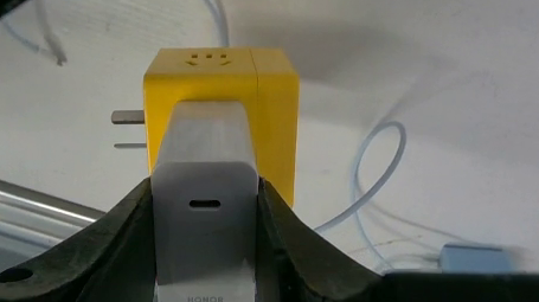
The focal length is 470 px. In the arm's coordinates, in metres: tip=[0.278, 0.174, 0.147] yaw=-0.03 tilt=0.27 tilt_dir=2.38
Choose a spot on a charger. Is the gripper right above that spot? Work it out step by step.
Charger: pixel (205, 256)
Going straight down, the gripper lands at: (207, 187)
Error right in the image ≈ 0.005 m
Error up in the image ≈ -0.001 m
Image right, in the arm's axes = (cos(yaw), sin(yaw)) = (cos(-0.03), sin(-0.03)) = (1.000, -0.030)
Image up, in the arm's axes = (-sin(yaw), cos(yaw)) = (0.030, 1.000)
Move = error right · image right + error up · image up = 0.005 · (1.000, -0.030) + (-0.001) · (0.030, 1.000) = (0.005, -0.001) m
New position = tip + move = (0.278, 0.174) + (0.005, -0.001) = (0.283, 0.173) m
Distance to move = √(0.005² + (-0.001)²) = 0.005 m
Lined up (within 0.02 m)? 0.005 < 0.02, so yes
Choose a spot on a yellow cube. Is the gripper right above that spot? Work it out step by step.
Yellow cube: pixel (276, 122)
Going straight down, the gripper lands at: (207, 187)
Error right in the image ≈ 0.017 m
Error up in the image ≈ -0.001 m
Image right, in the arm's axes = (cos(yaw), sin(yaw)) = (cos(-0.03), sin(-0.03)) = (1.000, -0.030)
Image up, in the arm's axes = (-sin(yaw), cos(yaw)) = (0.030, 1.000)
Move = error right · image right + error up · image up = 0.017 · (1.000, -0.030) + (-0.001) · (0.030, 1.000) = (0.017, -0.002) m
New position = tip + move = (0.278, 0.174) + (0.017, -0.002) = (0.295, 0.172) m
Distance to move = √(0.017² + (-0.002)²) = 0.017 m
Lined up (within 0.02 m)? 0.017 < 0.02, so yes
